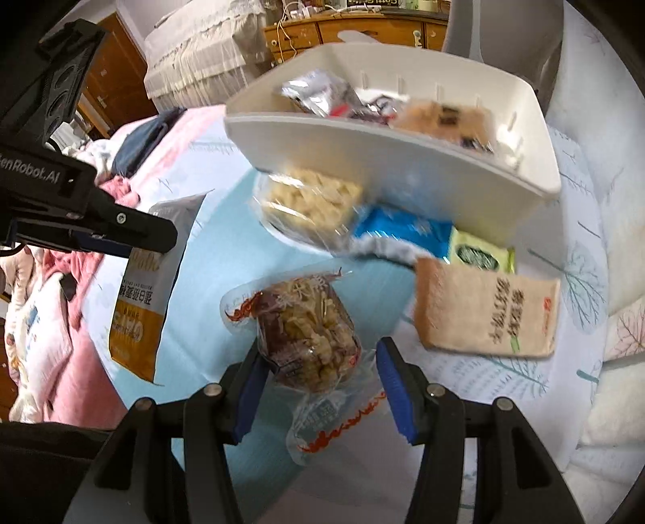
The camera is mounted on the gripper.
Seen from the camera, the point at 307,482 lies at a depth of 14cm.
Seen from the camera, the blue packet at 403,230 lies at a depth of 18cm.
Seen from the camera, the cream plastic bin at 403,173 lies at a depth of 14cm.
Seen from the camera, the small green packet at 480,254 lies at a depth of 15cm.
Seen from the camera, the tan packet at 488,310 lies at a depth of 14cm.
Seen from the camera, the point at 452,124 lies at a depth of 14cm.
